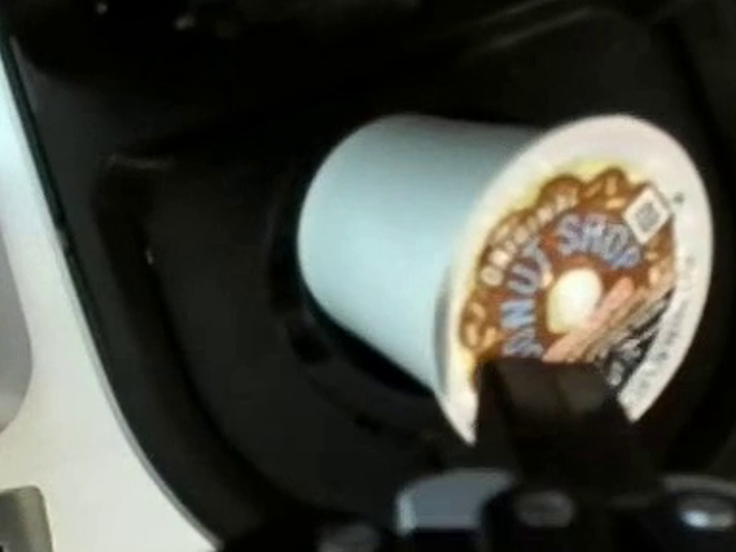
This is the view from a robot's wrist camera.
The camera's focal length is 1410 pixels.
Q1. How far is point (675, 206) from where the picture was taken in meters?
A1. I'd say 0.199 metres.

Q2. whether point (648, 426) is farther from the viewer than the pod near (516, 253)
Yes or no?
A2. Yes.

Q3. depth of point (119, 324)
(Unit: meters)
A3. Somewhere near 0.226 metres.

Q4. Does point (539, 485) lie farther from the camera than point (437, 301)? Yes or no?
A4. No.

